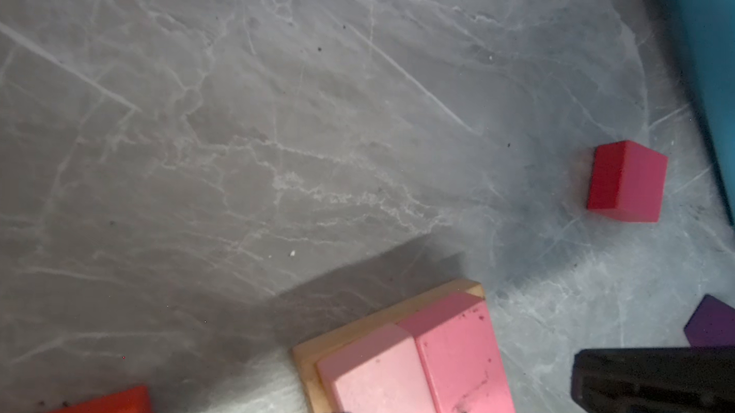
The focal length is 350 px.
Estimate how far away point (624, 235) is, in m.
0.18
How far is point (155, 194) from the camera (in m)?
0.11
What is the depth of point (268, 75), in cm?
11.9
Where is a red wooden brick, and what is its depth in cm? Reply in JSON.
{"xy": [629, 168], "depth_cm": 16.0}
